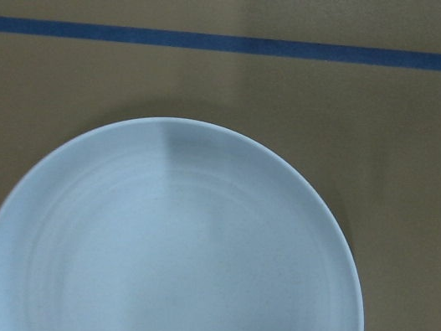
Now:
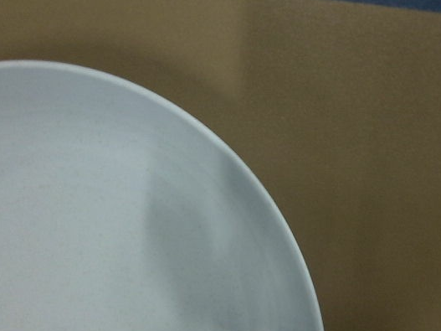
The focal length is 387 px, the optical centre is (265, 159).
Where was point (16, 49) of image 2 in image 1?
[83, 98]
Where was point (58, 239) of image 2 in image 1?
[116, 248]
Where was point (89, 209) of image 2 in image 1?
[141, 224]
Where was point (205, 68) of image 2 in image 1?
[233, 113]
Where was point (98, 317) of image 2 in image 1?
[148, 310]
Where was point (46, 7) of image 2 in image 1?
[107, 65]
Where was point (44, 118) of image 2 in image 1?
[109, 154]
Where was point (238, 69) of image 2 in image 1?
[259, 114]
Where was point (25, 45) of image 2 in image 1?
[90, 95]
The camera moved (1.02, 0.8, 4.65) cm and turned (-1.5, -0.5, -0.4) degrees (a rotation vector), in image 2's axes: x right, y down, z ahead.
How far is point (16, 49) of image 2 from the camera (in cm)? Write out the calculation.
Match in image 1: (83, 98)
Lens distortion: small
Without the rotation = (83, 98) rotated by (1.5, 0.5, 0.4) degrees = (87, 87)
Shift in x = 87 − 16 = 71 px
Pixels from centre = 87 − 265 = -178 px
Depth = (focal length × move right − pixels from centre × move ahead) ÷ shift = (387 × 1.02 − (-178) × 4.65) ÷ 71 = (394.74 − (-827.7)) ÷ 71 = 1222.44 ÷ 71 = 17.2 cm
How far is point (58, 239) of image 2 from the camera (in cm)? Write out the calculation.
Match in image 1: (116, 248)
Lens distortion: small
Without the rotation = (116, 248) rotated by (1.5, 0.5, 0.4) degrees = (120, 236)
Shift in x = 120 − 58 = 62 px
Pixels from centre = 120 − 265 = -145 px
Depth = (focal length × move right − pixels from centre × move ahead) ÷ shift = (387 × 1.02 − (-145) × 4.65) ÷ 62 = (394.74 − (-674.25)) ÷ 62 = 1068.99 ÷ 62 = 17.2 cm
